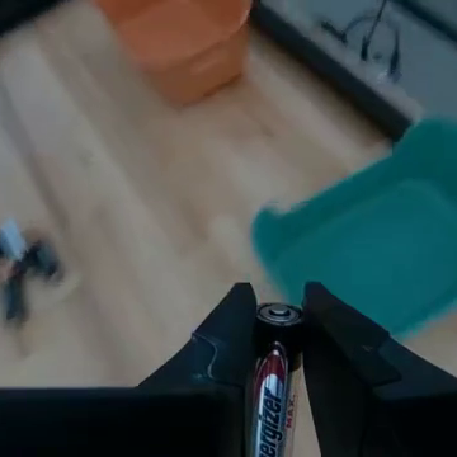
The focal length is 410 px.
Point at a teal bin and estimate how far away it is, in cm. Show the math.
Location: (434, 221)
Opposite edges: (369, 168), (447, 309)
Size in the image = √((447 - 369)² + (309 - 168)²) = 161 px
Real size ≈ 10.1 cm
Depth = focal length × real size / size in the image = 410 × 10.1 / 161 = 25.7 cm
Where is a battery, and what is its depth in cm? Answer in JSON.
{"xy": [278, 323], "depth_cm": 9.0}
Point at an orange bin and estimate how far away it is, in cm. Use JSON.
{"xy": [183, 36], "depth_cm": 39.4}
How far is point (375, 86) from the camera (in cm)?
32.8
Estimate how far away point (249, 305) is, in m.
0.090
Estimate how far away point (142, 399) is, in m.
0.034
